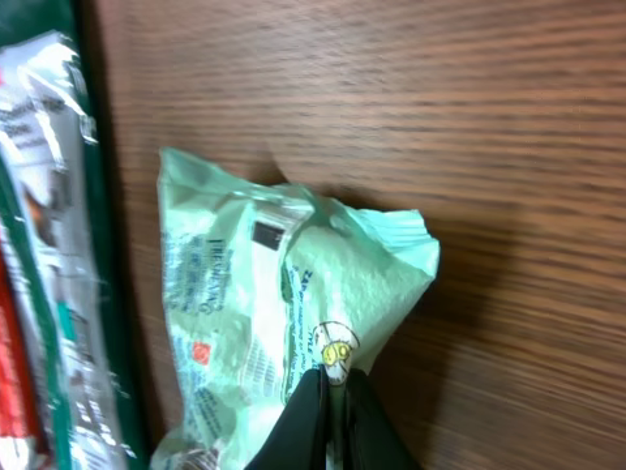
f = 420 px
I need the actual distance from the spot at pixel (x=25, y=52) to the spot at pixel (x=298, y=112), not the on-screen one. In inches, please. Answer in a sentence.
The spot at pixel (x=25, y=52) and the spot at pixel (x=298, y=112) sit about 5.1 inches from each other.
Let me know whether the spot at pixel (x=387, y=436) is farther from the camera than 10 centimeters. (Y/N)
N
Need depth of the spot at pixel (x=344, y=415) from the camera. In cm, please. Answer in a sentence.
The distance from the camera to the spot at pixel (x=344, y=415) is 8.3 centimeters.
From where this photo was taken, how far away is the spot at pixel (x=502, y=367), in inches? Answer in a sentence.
From the lens, the spot at pixel (x=502, y=367) is about 3.9 inches away.
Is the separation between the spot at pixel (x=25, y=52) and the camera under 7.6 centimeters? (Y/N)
N
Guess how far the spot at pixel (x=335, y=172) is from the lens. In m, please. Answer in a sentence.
The distance from the camera to the spot at pixel (x=335, y=172) is 0.116 meters.
